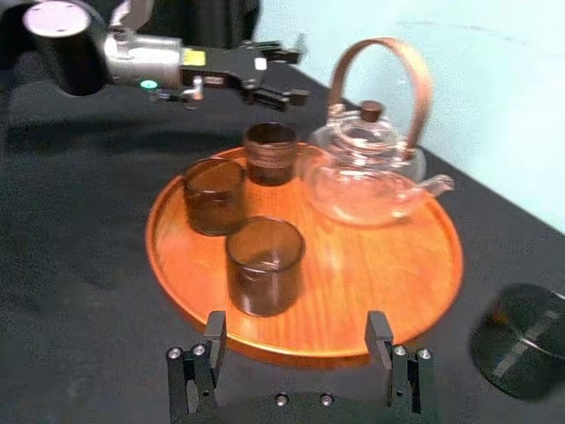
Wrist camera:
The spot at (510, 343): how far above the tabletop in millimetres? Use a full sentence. Measured up from the tabletop, the spot at (510, 343) is at 48 mm.
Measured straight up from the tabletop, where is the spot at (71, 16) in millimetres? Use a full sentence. Relative to the tabletop, the height of the spot at (71, 16) is 181 mm.
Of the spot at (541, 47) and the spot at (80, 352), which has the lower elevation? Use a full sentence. Of the spot at (541, 47) and the spot at (80, 352), the spot at (80, 352) is lower.
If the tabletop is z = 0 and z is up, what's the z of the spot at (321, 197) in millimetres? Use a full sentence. The spot at (321, 197) is 32 mm above the tabletop.
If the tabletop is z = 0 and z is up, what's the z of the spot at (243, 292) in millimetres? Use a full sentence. Measured up from the tabletop, the spot at (243, 292) is at 32 mm.
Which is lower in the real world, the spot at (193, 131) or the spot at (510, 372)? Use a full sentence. Of the spot at (193, 131) and the spot at (510, 372), the spot at (193, 131) is lower.
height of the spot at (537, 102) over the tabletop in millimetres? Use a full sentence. Measured up from the tabletop, the spot at (537, 102) is at 121 mm.
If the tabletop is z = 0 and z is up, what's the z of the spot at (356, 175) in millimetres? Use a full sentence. The spot at (356, 175) is 66 mm above the tabletop.
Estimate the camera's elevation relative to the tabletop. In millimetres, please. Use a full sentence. The lens's height over the tabletop is 256 mm.
